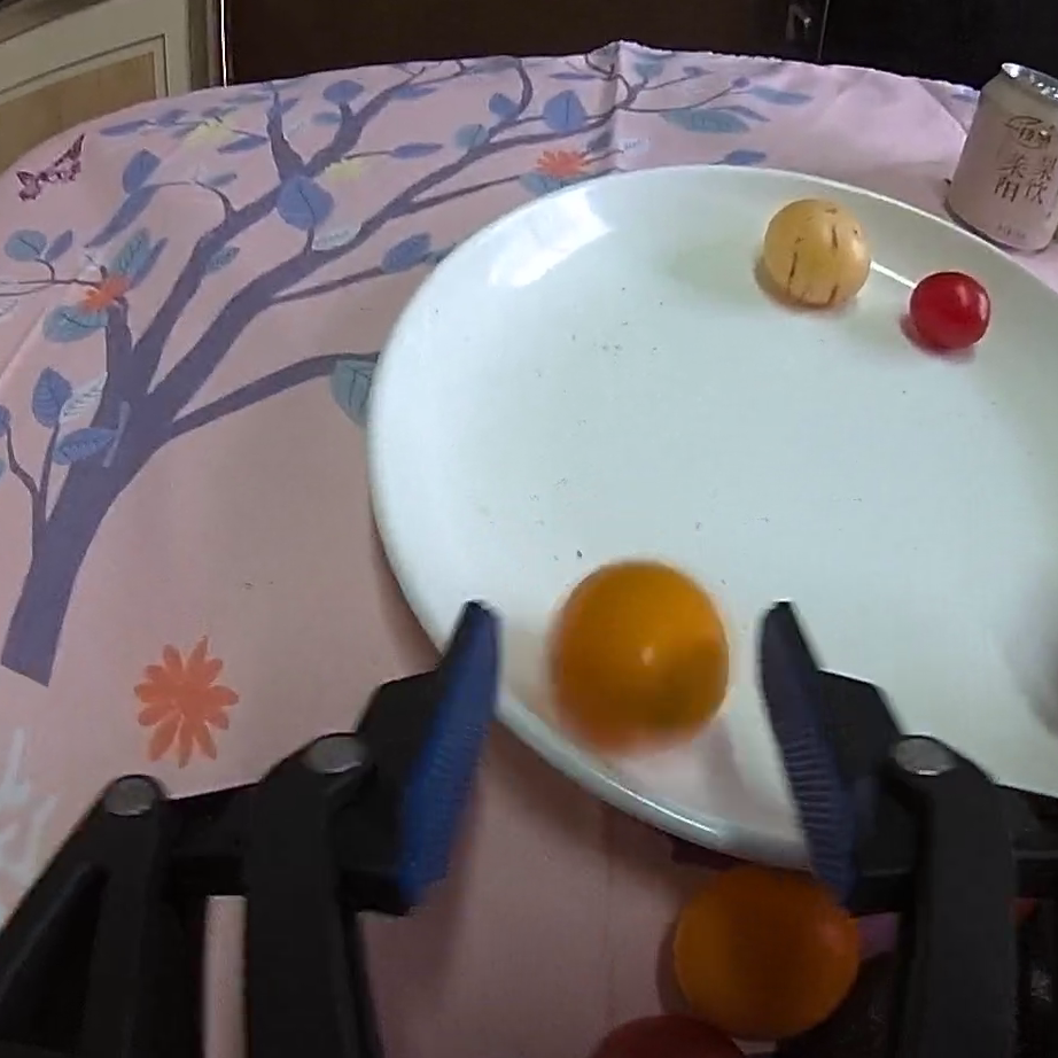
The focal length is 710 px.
The orange — depth? Answer: 12.0 centimeters
Does a 2 centimeters opening suffice to grasp the orange across its width? Answer: nope
How far does the orange seen at column 640, row 654 sit from the pale yellow fruit seen at column 816, row 253? Answer: 17.6 centimeters
Please determine how far apart the white oval plate seen at column 753, row 440 and the small red tomato seen at column 950, row 310 are. Answer: 9.8 centimeters
Find the distance between the white oval plate and the camera. Answer: 21.2 centimeters
